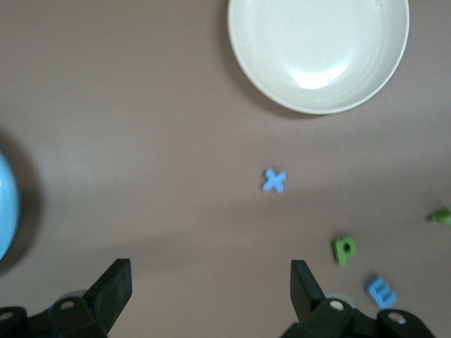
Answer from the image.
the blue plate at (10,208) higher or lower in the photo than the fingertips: Higher.
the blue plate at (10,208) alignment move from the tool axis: Left 0.219 m, up 0.013 m.
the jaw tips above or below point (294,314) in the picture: Above.
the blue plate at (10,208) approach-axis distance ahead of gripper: 0.122 m.
